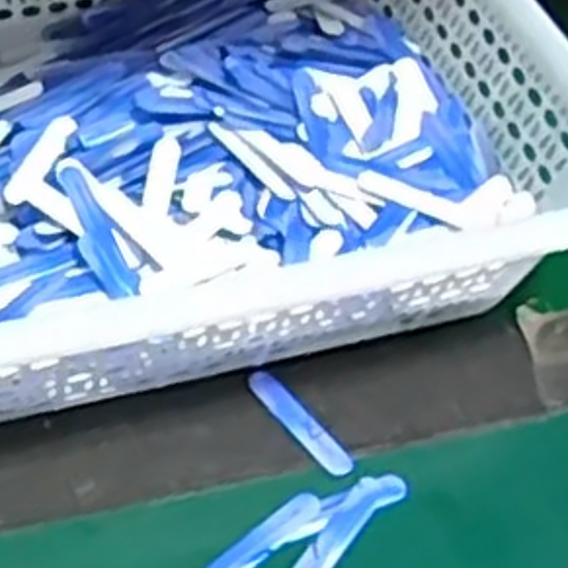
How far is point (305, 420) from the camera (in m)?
0.430
